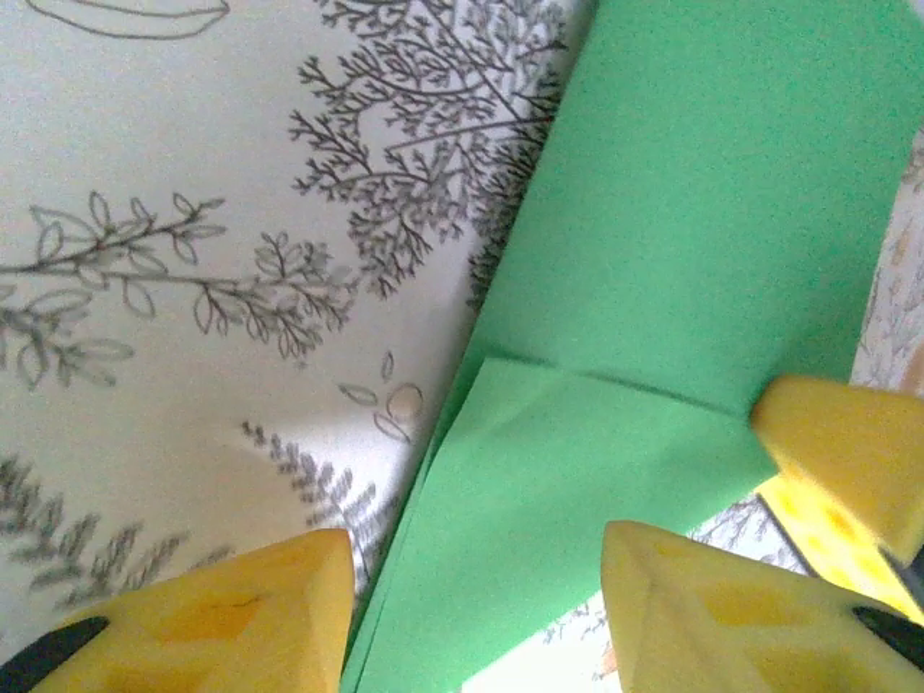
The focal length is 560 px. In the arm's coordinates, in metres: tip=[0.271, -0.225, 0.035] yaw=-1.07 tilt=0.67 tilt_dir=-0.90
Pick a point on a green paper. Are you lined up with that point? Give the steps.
Green paper: at (690, 253)
Going straight down, the gripper lands at: (414, 499)
Error right in the image ≈ 0.068 m
Error up in the image ≈ 0.040 m
Image right, in the arm's axes = (cos(yaw), sin(yaw)) = (cos(-1.07), sin(-1.07)) = (0.480, -0.877)
Image up, in the arm's axes = (-sin(yaw), cos(yaw)) = (0.877, 0.480)
Move = error right × image right + error up × image up = 0.068 × (0.480, -0.877) + 0.040 × (0.877, 0.480) = (0.068, -0.040) m
Target = tip + move = (0.271, -0.225) + (0.068, -0.040) = (0.339, -0.265) m
Length of the move = √(0.068² + (-0.040)²) = 0.079 m
Lined up (within 0.02 m)? 0.079 ≥ 0.02, so no
